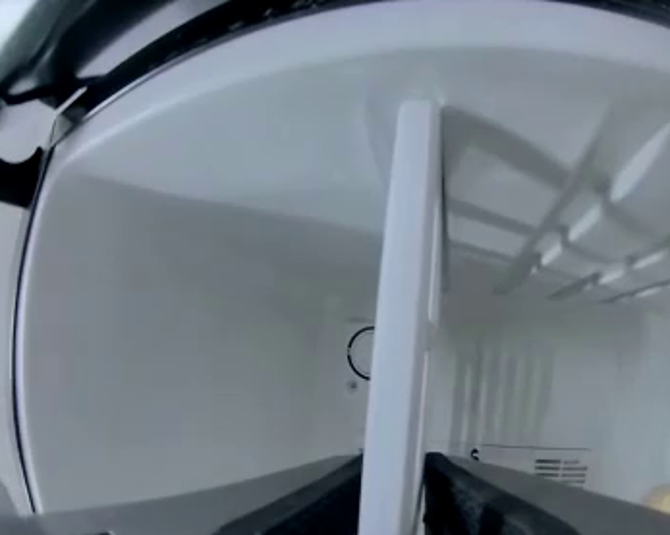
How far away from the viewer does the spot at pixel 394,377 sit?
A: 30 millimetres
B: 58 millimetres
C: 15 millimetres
B
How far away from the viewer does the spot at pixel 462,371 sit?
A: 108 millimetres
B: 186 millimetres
B
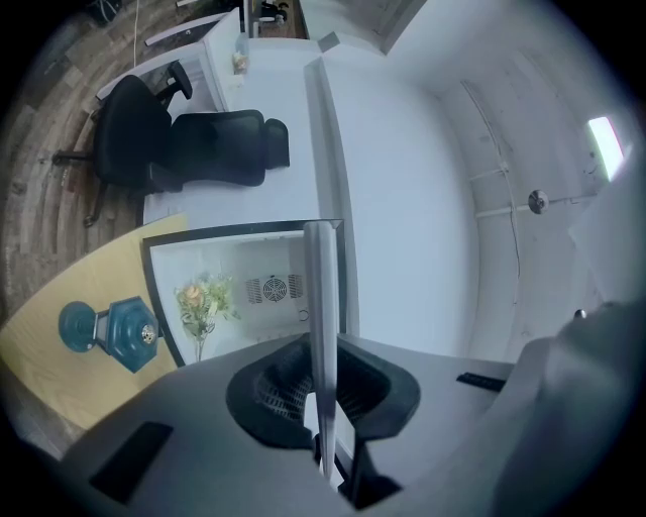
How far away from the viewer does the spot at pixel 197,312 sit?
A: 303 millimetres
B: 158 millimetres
A
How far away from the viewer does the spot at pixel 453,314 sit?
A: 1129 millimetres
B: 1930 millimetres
A
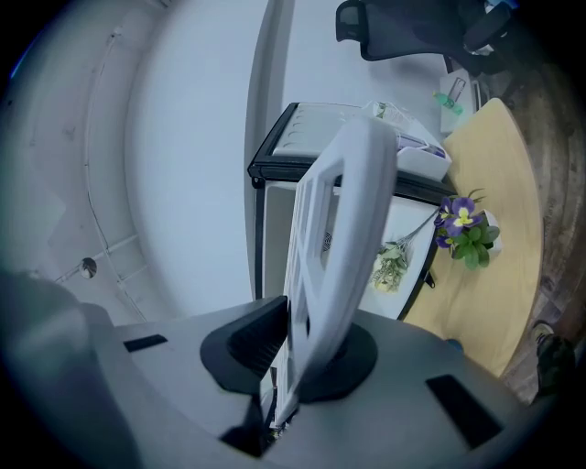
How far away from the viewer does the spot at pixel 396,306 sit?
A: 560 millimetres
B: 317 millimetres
B
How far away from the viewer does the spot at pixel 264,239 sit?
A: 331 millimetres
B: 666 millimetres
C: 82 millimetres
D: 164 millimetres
A
